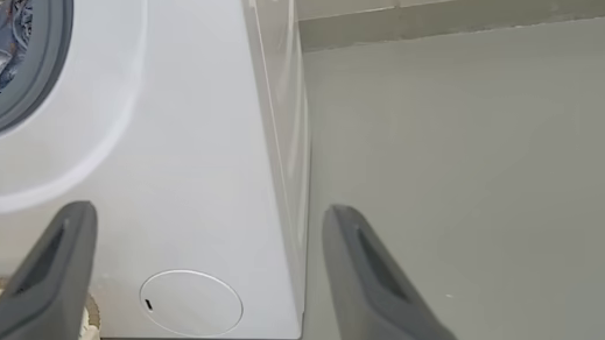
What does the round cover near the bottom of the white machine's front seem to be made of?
It seems to be made of white plastic.

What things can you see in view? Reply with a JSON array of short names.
["white front-loading washing machine", "part of a round door", "round cover on the machine's lower front", "two grey gripper fingers", "grey-green floor", "base of a wall", "beige object at the lower left edge"]

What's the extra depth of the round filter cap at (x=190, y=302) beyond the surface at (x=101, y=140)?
94 millimeters.

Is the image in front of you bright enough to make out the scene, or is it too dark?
It is bright enough, with soft, even light across the scene.

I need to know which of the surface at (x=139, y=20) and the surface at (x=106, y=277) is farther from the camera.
The surface at (x=106, y=277).

